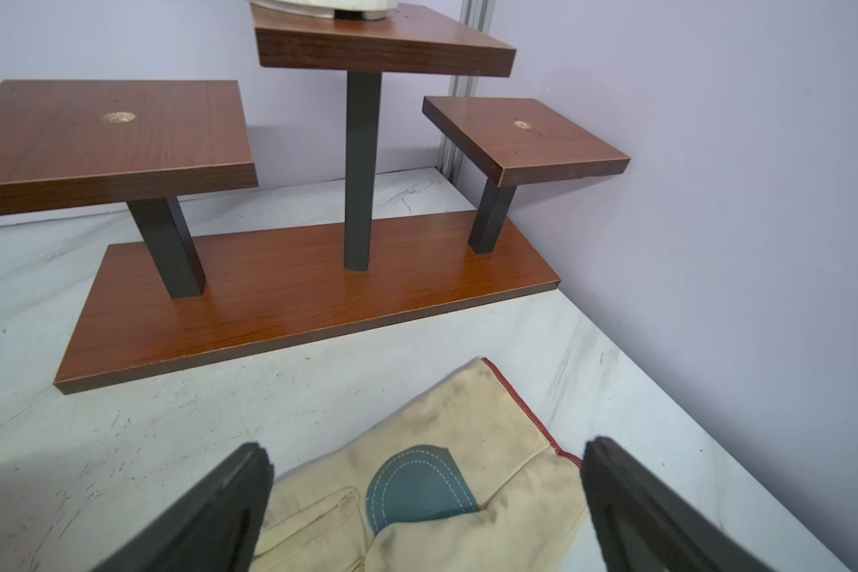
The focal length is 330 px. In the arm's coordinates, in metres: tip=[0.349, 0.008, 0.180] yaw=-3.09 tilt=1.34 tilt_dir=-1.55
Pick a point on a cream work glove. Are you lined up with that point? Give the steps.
Cream work glove: at (447, 430)
Going straight down, the gripper lands: below the picture
Gap right in the picture ≈ 0.039 m
Gap up in the picture ≈ 0.088 m
Picture right, in the arm's axes = (cos(yaw), sin(yaw)) = (cos(-3.09), sin(-3.09)) = (-0.999, -0.052)
Picture up, in the arm's axes = (-sin(yaw), cos(yaw)) = (0.052, -0.999)
Move = gap right × picture right + gap up × picture up = 0.039 × (-0.999, -0.052) + 0.088 × (0.052, -0.999) = (-0.034, -0.090) m
Target = tip + move = (0.349, 0.008) + (-0.034, -0.090) = (0.315, -0.082) m
Distance to move = √((-0.034)² + (-0.090)²) = 0.096 m
Lined up (within 0.02 m)? 0.096 ≥ 0.02, so no
